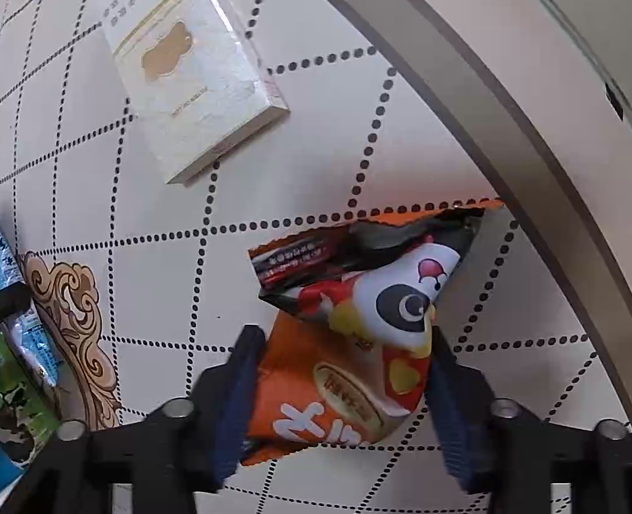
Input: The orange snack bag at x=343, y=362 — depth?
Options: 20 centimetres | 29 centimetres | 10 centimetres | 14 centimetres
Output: 10 centimetres
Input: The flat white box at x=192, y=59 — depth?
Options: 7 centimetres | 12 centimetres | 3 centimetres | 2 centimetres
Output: 12 centimetres
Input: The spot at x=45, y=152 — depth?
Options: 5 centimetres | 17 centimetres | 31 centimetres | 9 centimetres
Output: 17 centimetres
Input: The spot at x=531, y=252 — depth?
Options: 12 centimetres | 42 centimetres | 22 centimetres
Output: 12 centimetres
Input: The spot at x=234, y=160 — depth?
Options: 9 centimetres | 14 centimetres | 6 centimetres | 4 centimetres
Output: 14 centimetres
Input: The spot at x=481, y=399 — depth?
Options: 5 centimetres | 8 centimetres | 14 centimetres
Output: 8 centimetres
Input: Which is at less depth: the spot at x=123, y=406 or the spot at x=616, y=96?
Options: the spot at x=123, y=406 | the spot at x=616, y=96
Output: the spot at x=616, y=96
